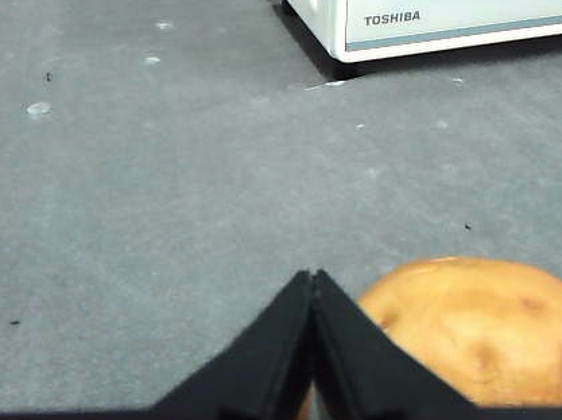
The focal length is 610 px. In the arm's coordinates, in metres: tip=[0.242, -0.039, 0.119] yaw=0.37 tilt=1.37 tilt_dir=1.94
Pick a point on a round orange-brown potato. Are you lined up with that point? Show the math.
Round orange-brown potato: at (499, 329)
Going straight down, the gripper lands: below the picture
Error right in the picture ~ 0.056 m
Error up in the picture ~ 0.042 m
Picture right, in the arm's axes = (cos(yaw), sin(yaw)) = (cos(0.37), sin(0.37)) = (0.932, 0.362)
Picture up, in the arm's axes = (-sin(yaw), cos(yaw)) = (-0.362, 0.932)
Move = error right * picture right + error up * picture up = 0.056 * (0.932, 0.362) + 0.042 * (-0.362, 0.932) = (0.037, 0.059) m
Goal = tip + move = (0.242, -0.039) + (0.037, 0.059) = (0.279, 0.020) m
Distance to move = sqrt(0.037**2 + 0.059**2) = 0.070 m
Lined up (within 0.02 m)? 0.070 >= 0.02, so no
